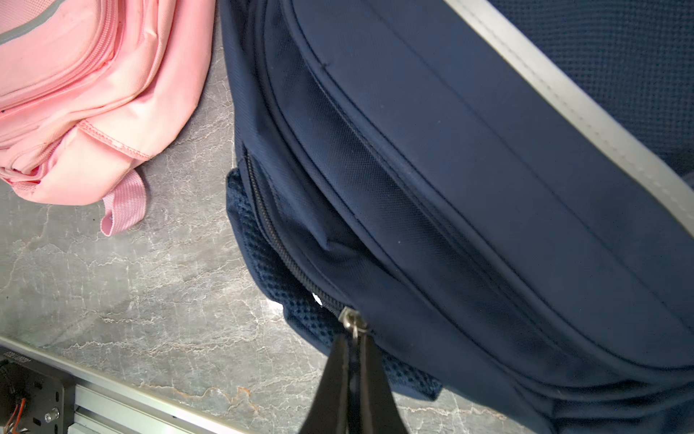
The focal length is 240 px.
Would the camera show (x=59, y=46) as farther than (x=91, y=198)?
No

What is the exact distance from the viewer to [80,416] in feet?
0.940

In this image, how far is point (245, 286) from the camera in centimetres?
21.7

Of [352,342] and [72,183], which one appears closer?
[352,342]

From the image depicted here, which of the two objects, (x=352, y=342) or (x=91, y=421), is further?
(x=91, y=421)

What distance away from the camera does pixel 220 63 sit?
0.218 meters

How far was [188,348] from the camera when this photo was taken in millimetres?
239

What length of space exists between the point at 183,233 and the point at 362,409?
24.0 centimetres

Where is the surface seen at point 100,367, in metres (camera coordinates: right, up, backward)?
(-0.282, -0.163, -0.276)

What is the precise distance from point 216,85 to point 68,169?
136mm

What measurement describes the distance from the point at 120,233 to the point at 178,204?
9.0 cm

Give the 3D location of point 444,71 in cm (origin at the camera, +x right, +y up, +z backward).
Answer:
(3.5, 4.9, -9.0)

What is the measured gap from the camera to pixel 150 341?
0.829 ft

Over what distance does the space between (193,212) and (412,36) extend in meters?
0.229

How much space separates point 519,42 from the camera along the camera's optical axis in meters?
0.089

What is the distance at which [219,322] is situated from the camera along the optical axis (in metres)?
0.226

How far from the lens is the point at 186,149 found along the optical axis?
0.759 feet

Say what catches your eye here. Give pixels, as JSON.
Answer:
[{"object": "navy-blue fabric backpack", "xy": [450, 187]}, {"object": "zip track", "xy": [268, 229]}]
